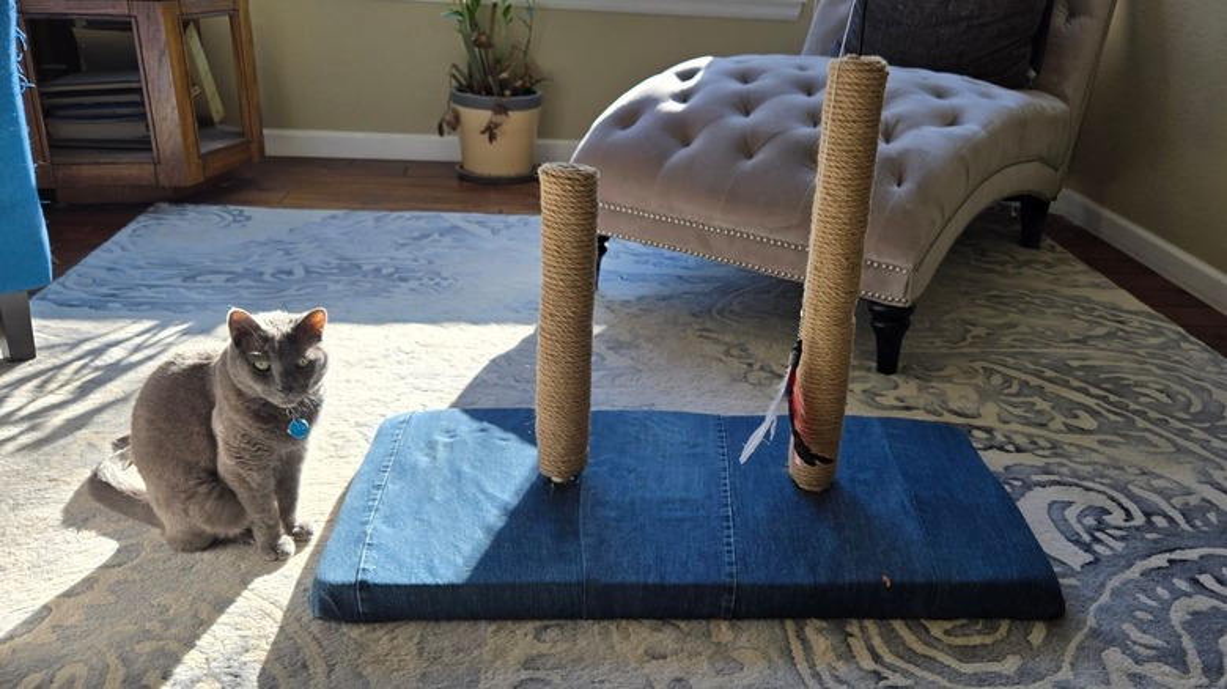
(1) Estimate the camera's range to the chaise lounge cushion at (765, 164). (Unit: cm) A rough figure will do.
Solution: 242
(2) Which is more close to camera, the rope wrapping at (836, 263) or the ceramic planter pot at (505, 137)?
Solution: rope wrapping
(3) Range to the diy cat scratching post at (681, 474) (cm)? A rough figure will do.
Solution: 192
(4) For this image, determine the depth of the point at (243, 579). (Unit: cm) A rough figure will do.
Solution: 177
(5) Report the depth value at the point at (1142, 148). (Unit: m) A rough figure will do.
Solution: 3.24
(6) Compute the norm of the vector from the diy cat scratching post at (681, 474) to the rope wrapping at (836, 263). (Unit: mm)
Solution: 413
